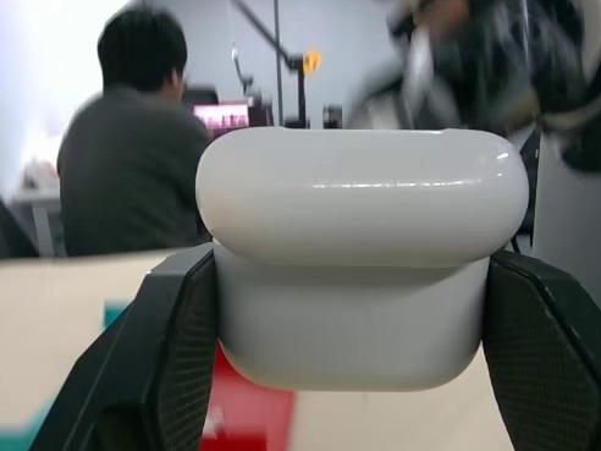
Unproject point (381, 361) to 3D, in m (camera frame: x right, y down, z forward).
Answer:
(0.015, 0.025, 0.087)

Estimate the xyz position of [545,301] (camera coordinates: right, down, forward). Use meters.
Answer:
(0.037, 0.011, 0.071)

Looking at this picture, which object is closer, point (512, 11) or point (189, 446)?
point (189, 446)

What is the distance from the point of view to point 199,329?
0.079m

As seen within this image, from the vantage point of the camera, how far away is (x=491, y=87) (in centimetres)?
18.5

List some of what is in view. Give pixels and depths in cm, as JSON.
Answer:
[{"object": "seated person", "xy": [134, 165], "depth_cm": 91.5}, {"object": "case", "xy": [357, 257], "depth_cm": 7.9}]

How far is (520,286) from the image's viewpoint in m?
0.077

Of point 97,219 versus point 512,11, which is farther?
point 97,219

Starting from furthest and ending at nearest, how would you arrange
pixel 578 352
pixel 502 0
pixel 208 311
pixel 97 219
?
1. pixel 97 219
2. pixel 502 0
3. pixel 208 311
4. pixel 578 352

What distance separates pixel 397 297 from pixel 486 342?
0.021m

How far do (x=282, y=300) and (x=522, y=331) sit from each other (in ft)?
0.132

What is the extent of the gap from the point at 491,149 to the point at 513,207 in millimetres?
11

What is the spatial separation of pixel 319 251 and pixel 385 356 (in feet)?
0.081

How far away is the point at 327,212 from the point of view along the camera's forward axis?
0.075m

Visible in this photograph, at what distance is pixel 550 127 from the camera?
0.214 metres

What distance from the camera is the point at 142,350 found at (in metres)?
0.065

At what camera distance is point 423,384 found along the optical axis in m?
0.089

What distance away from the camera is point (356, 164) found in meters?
0.078
